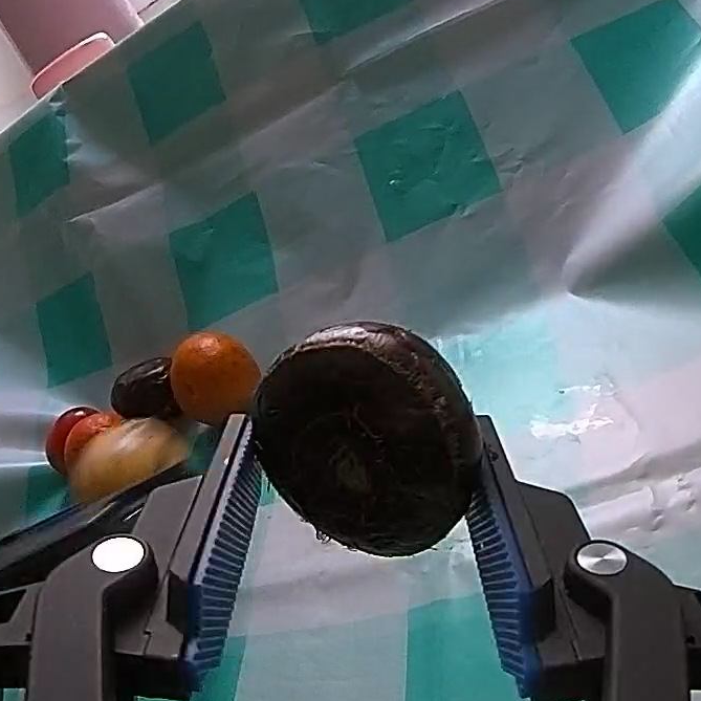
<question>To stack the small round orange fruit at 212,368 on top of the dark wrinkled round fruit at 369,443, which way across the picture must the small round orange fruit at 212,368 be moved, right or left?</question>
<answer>right</answer>
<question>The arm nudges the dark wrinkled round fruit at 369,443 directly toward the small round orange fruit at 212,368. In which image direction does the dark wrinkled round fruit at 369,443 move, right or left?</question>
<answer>left</answer>
